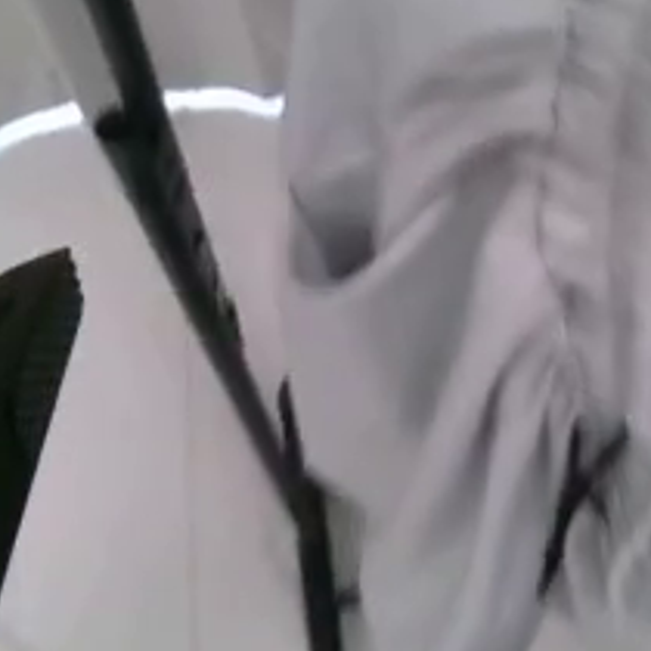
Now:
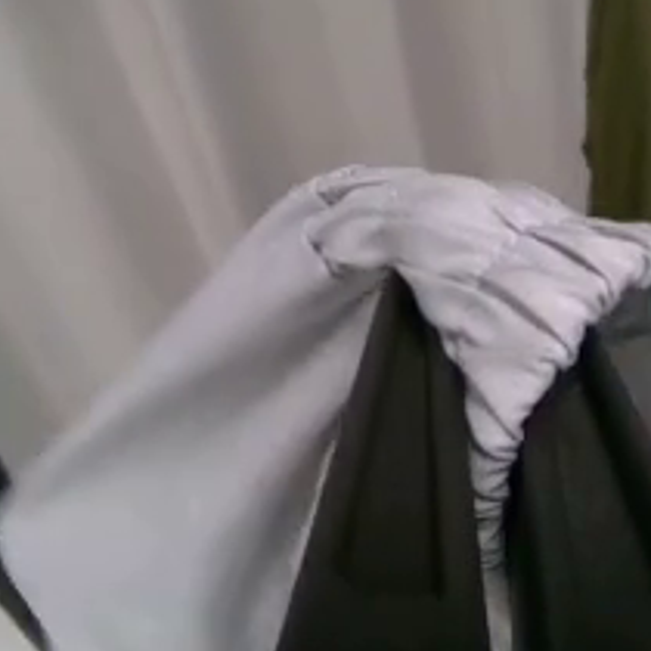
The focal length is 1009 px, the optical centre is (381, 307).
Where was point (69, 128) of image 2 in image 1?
out of view
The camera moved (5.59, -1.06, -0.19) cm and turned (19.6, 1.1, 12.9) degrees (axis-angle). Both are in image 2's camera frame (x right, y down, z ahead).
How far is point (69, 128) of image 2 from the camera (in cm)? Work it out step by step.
Match in image 1: out of view, so can't triangulate
Depth ≈ 109.9 cm
